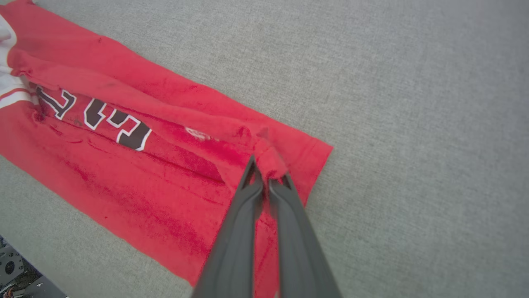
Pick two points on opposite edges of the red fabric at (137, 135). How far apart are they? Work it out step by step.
Real span ≈ 14.6 cm
Edge pixels: (96, 221), (169, 70)
Span in pixels = √((169 − 96)² + (221 − 70)²) = 168 px
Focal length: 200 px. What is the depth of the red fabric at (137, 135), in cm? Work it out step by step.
Distance from the camera = focal length × real span ÷ span in pixels = 200 × 14.6 ÷ 168 = 17.4 cm
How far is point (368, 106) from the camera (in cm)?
17.0
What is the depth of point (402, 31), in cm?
19.3
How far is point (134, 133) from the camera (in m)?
0.175
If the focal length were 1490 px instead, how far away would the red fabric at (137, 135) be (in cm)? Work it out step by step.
Distance from the camera = focal length × real span ÷ span in pixels = 1490 × 14.6 ÷ 168 = 129.5 cm
